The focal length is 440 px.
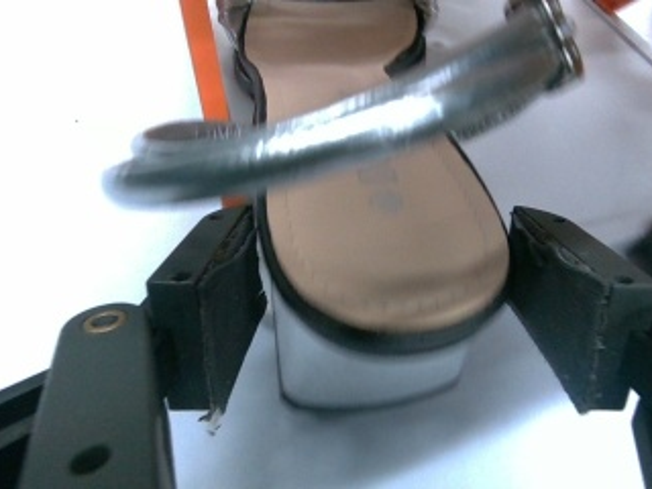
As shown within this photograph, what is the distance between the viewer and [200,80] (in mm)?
124

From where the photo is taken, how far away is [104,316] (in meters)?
0.07

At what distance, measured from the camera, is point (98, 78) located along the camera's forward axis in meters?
0.20

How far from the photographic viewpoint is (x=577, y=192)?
17.0cm

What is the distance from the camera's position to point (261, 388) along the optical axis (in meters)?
0.13

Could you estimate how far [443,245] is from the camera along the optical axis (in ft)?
0.31

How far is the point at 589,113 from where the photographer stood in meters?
0.20

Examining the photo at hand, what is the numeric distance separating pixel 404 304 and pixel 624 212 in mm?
131

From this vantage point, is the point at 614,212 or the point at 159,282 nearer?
the point at 159,282

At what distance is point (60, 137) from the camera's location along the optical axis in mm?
181

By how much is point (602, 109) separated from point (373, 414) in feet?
0.59

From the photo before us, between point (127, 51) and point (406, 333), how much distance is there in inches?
7.93

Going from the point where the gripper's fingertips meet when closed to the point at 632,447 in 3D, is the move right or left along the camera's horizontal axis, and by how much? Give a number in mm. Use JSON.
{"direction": "right", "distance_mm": 76}

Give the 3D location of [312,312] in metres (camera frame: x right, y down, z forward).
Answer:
(-0.002, 0.013, 0.085)

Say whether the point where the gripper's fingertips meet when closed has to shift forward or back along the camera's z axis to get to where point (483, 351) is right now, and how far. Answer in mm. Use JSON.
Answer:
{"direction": "forward", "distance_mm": 31}

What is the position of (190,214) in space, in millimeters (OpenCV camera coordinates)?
(-49, -11, 164)

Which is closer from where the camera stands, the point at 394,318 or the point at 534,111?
the point at 394,318

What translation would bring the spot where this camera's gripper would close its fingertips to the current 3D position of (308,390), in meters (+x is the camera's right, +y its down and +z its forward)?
(-0.022, 0.039, 0.014)

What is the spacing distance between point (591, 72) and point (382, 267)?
20.3 cm

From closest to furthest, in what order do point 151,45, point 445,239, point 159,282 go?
point 159,282, point 445,239, point 151,45

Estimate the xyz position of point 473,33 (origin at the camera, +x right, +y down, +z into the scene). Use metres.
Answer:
(0.080, -0.113, 0.232)

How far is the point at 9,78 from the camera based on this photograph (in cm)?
19.8

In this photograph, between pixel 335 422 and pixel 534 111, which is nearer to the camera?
pixel 335 422

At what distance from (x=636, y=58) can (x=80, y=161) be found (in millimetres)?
276

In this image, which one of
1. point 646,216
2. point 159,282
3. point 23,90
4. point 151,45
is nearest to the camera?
point 159,282

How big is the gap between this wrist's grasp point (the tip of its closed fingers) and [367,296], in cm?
2.8

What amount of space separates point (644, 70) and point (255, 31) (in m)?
0.20
